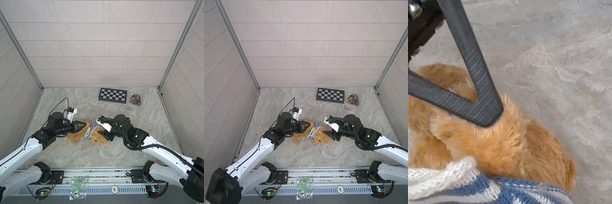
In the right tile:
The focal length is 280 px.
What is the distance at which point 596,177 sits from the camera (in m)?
0.36

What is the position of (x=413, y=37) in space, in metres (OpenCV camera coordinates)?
(-0.052, -0.030, 0.159)

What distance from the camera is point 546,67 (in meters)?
0.48

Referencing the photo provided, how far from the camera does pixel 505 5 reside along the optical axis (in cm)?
58.8

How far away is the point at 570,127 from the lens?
15.97 inches

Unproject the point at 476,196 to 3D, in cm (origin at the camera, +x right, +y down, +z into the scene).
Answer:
(-1.7, 4.6, 13.9)

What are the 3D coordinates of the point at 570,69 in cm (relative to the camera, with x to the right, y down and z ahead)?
(9.9, -4.5, 48.6)

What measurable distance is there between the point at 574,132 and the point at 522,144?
254 millimetres

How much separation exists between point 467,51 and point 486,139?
4.5 cm

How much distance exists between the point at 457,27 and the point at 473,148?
59 millimetres

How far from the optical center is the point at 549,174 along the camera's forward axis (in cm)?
20.1

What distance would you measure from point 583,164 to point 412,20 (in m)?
0.29

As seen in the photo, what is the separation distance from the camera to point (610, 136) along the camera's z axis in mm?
401

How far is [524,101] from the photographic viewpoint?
429mm

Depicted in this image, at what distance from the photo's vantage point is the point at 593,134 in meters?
0.40

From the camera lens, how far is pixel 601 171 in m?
0.36
